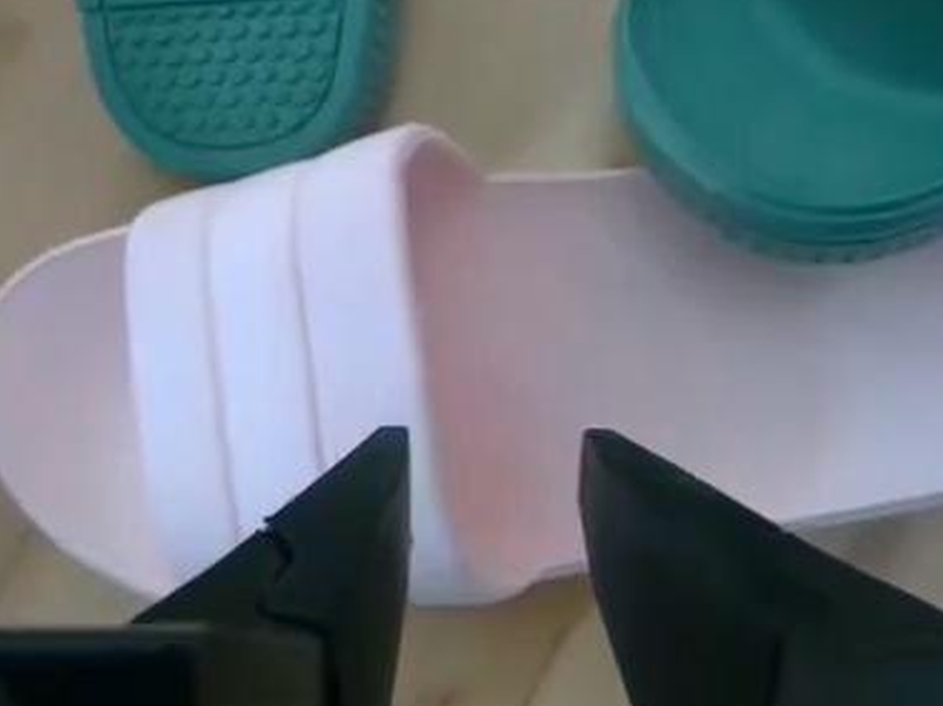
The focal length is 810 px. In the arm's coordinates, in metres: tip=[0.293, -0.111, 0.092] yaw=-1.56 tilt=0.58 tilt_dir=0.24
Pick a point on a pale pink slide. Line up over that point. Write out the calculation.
Pale pink slide: at (541, 366)
Going straight down, the gripper lands at: (521, 478)
Offset right in the image ≈ 0.006 m
Offset up in the image ≈ 0.025 m
Image right, in the arm's axes = (cos(yaw), sin(yaw)) = (cos(-1.56), sin(-1.56)) = (0.011, -1.000)
Image up, in the arm's axes = (-sin(yaw), cos(yaw)) = (1.000, 0.011)
Move = offset right × image right + offset up × image up = 0.006 × (0.011, -1.000) + 0.025 × (1.000, 0.011) = (0.025, -0.006) m
Goal = tip + move = (0.293, -0.111) + (0.025, -0.006) = (0.318, -0.117) m
Length of the move = √(0.025² + (-0.006)²) = 0.026 m
Lined up before moving (within 0.02 m)? 0.026 ≥ 0.02, so no
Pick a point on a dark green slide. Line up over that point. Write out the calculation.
Dark green slide: at (916, 38)
Going straight down, the gripper lands at: (521, 478)
Offset right in the image ≈ 0.085 m
Offset up in the image ≈ 0.087 m
Image right, in the arm's axes = (cos(yaw), sin(yaw)) = (cos(-1.56), sin(-1.56)) = (0.011, -1.000)
Image up, in the arm's axes = (-sin(yaw), cos(yaw)) = (1.000, 0.011)
Move = offset right × image right + offset up × image up = 0.085 × (0.011, -1.000) + 0.087 × (1.000, 0.011) = (0.088, -0.084) m
Goal = tip + move = (0.293, -0.111) + (0.088, -0.084) = (0.381, -0.195) m
Length of the move = √(0.088² + (-0.084)²) = 0.122 m
Lined up before moving (within 0.02 m)? 0.122 ≥ 0.02, so no
